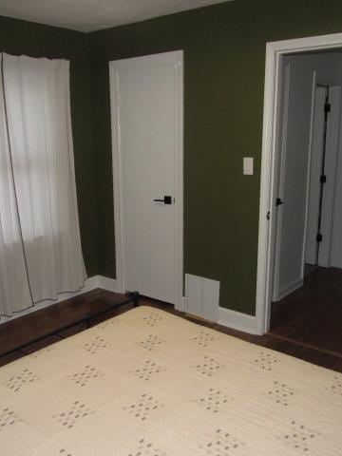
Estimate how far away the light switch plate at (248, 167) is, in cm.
315.2
